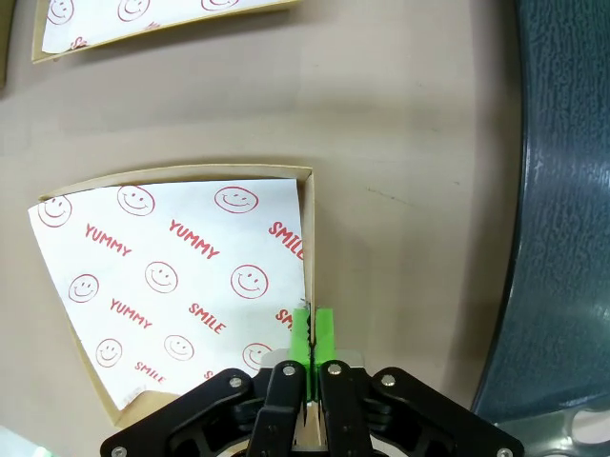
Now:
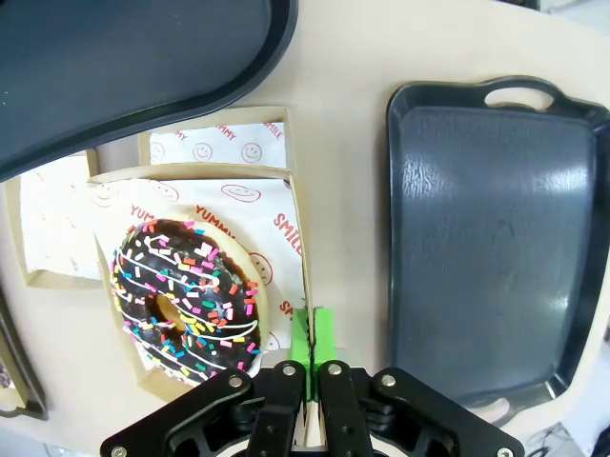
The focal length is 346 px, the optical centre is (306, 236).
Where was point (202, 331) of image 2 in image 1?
out of view
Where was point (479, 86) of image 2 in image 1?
out of view
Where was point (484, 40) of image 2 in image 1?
out of view
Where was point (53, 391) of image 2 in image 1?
out of view
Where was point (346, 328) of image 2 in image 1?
[410, 201]
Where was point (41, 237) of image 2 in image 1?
out of view
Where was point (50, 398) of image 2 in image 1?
out of view
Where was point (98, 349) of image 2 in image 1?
out of view
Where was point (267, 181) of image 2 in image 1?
moved
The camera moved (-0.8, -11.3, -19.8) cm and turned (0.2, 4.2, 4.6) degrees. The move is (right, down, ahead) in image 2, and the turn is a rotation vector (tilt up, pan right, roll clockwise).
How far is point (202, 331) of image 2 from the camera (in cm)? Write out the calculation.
Match in image 1: out of view, so can't triangulate
Depth ≈ 15.9 cm
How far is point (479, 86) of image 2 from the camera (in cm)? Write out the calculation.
Match in image 1: out of view, so can't triangulate
Depth ≈ 25.5 cm
